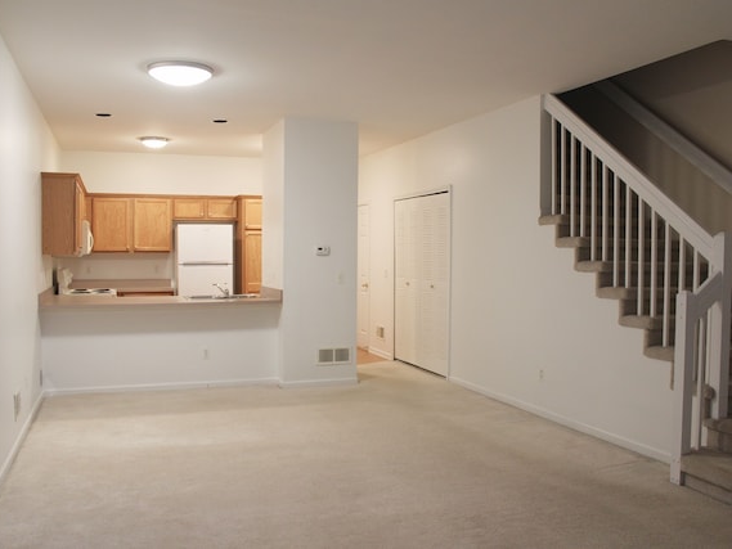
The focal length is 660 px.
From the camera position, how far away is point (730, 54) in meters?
5.06

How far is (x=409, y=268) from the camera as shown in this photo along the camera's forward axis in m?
7.64

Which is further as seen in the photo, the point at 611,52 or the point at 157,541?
the point at 611,52

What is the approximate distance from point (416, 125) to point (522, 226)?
67.7 inches

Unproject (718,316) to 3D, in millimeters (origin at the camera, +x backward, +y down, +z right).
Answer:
(-3885, 249, 2064)

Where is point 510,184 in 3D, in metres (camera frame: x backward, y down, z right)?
(-5.81, -0.79, 1.26)

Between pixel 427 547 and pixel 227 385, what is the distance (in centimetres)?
396

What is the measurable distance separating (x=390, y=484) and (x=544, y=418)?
2.02m

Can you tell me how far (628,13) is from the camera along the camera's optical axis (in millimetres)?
3609

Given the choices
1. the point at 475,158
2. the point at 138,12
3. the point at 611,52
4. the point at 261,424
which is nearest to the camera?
the point at 138,12

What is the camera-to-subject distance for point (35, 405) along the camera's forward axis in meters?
5.40

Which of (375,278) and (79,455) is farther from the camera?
(375,278)

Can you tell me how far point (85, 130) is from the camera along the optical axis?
708cm

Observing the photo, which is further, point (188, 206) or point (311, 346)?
point (188, 206)

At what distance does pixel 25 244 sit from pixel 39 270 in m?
1.04

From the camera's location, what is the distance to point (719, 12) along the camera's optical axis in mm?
3597

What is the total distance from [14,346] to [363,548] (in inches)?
112

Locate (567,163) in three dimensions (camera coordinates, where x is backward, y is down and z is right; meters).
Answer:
(-5.70, -0.95, 1.74)

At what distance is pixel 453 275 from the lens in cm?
674

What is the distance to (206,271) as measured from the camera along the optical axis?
837 cm

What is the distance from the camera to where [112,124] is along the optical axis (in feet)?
22.0

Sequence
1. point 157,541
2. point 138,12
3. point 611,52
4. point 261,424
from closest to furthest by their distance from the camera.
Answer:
point 157,541 < point 138,12 < point 611,52 < point 261,424

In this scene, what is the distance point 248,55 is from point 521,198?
2593 mm
